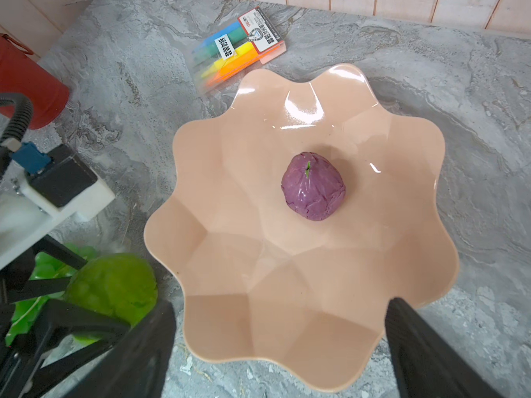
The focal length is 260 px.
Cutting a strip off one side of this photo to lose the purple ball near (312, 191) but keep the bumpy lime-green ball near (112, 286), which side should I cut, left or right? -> right
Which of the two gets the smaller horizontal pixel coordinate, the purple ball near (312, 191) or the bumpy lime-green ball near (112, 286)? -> the bumpy lime-green ball
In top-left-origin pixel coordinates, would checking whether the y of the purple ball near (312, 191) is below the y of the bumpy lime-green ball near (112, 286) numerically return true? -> yes
